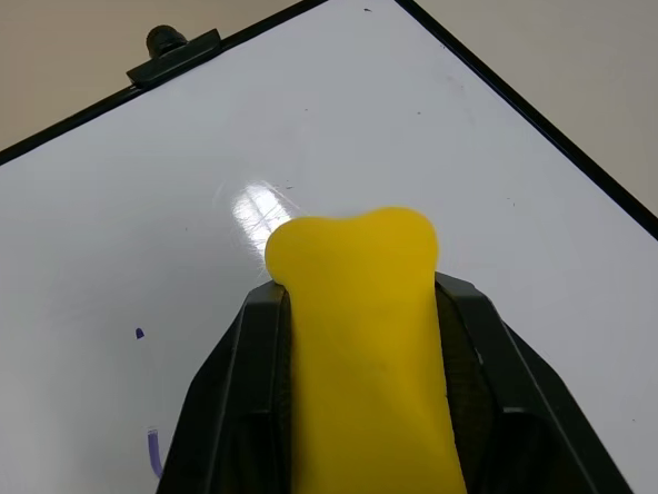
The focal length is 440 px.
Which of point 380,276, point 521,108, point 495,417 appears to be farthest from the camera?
point 521,108

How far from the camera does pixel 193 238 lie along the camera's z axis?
11.4 cm

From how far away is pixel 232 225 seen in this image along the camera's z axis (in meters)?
0.116

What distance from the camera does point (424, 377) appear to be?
82mm

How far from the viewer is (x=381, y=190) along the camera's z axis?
118 mm

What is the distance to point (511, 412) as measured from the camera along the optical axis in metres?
0.062

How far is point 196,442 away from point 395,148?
90 mm

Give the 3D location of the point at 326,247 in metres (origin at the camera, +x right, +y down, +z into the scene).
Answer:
(-0.001, 0.000, 0.094)

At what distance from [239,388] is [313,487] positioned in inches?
0.99

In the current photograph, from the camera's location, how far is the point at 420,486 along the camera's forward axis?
0.241 feet

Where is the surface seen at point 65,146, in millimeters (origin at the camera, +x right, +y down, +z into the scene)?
(-75, -29, 122)

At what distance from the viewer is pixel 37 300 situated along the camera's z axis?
0.354 ft

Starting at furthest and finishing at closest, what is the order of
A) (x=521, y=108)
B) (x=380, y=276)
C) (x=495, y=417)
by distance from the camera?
(x=521, y=108), (x=380, y=276), (x=495, y=417)

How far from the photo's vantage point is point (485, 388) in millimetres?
66

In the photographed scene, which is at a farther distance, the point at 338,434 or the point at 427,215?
the point at 427,215

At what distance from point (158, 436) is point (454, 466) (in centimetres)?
6.4

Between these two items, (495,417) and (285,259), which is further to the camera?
(285,259)

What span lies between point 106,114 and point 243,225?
0.055 m

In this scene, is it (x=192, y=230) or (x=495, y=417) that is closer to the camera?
(x=495, y=417)

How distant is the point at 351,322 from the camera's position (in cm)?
8.7

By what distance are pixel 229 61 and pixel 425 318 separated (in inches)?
3.74

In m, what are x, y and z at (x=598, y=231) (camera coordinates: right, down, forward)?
(0.067, -0.004, 0.111)
